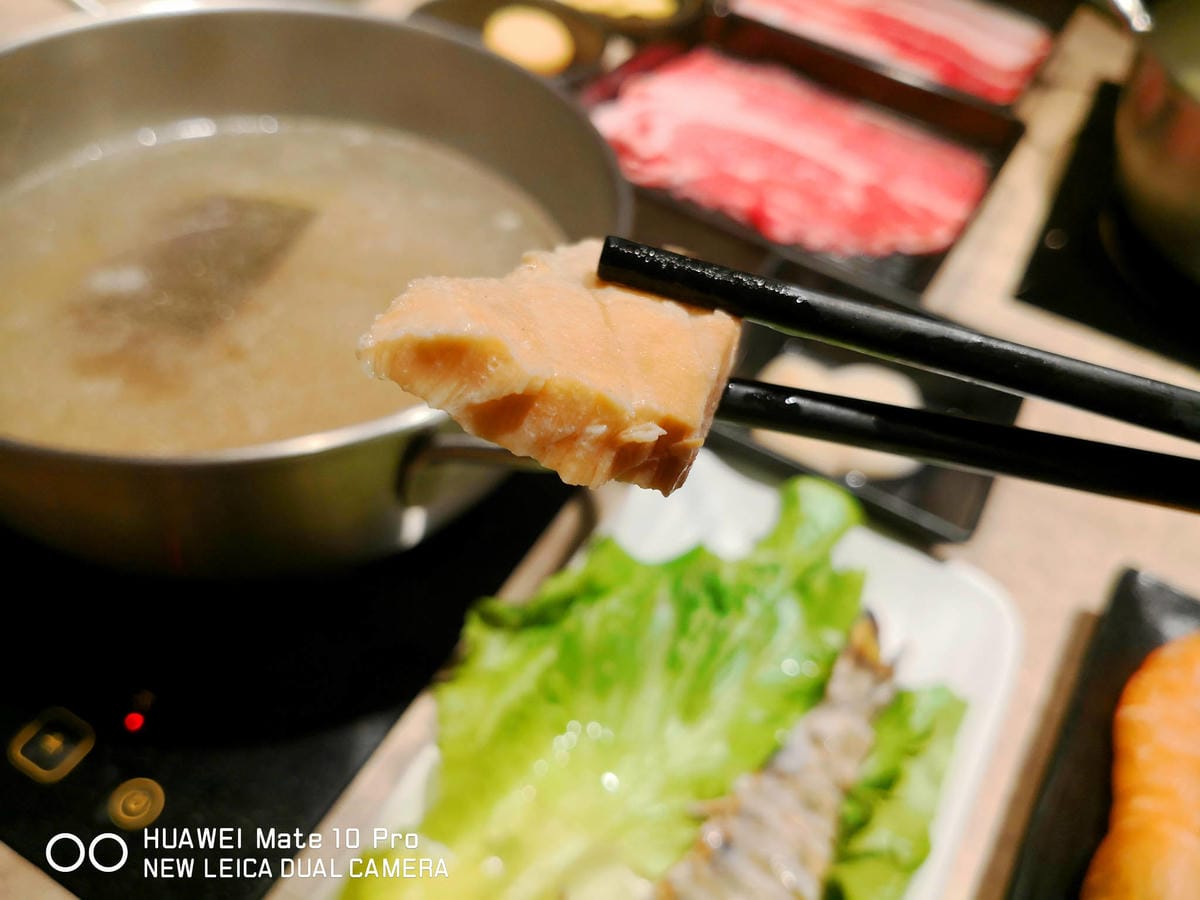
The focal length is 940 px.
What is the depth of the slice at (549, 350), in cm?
15.0
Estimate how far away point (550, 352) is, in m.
0.142
